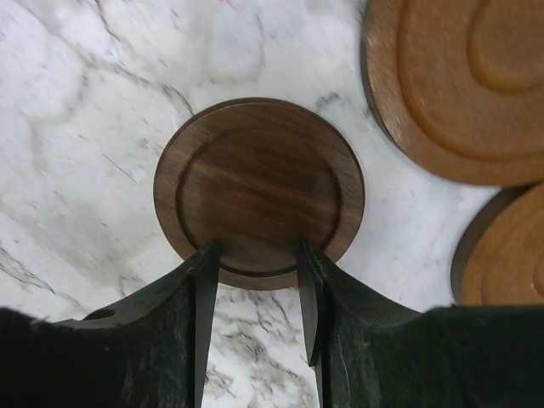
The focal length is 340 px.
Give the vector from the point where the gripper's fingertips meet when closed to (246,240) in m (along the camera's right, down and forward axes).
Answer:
(-0.005, -0.002, 0.004)

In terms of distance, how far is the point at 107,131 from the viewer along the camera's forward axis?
0.136 metres

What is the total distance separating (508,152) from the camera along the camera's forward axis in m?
0.126

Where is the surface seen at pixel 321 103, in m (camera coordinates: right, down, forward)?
(0.019, -0.040, 0.129)

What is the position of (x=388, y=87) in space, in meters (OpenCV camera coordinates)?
(0.040, -0.041, 0.116)

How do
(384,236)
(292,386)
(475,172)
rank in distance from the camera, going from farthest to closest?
(292,386) → (384,236) → (475,172)

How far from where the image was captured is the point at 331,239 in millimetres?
151

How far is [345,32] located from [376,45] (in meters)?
0.014

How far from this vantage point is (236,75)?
126 millimetres

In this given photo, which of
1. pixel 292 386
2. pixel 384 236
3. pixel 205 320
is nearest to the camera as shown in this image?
pixel 205 320

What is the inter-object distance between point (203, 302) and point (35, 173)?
4.01 inches

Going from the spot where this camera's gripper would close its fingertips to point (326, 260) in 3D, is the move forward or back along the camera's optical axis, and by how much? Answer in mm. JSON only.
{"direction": "back", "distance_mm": 34}

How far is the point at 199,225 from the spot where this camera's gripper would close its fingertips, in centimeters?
2.8

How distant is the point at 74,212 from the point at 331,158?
119 millimetres

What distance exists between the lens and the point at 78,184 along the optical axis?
147 millimetres

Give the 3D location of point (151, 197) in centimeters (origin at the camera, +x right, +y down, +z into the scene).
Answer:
(-5.4, -0.4, 14.9)

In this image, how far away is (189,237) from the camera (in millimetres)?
153

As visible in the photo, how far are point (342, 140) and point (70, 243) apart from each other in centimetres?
13.6

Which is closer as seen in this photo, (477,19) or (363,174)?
(477,19)

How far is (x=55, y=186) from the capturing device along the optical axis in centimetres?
14.8

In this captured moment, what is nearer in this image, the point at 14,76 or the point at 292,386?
the point at 14,76

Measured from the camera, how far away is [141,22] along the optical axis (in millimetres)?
118

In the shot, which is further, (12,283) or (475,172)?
(12,283)

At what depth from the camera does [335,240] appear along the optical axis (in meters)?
0.150

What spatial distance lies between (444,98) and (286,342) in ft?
0.475

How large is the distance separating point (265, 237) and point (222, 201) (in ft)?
0.085

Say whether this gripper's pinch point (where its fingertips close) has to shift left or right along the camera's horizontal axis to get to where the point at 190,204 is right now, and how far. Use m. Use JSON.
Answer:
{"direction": "left", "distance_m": 0.029}
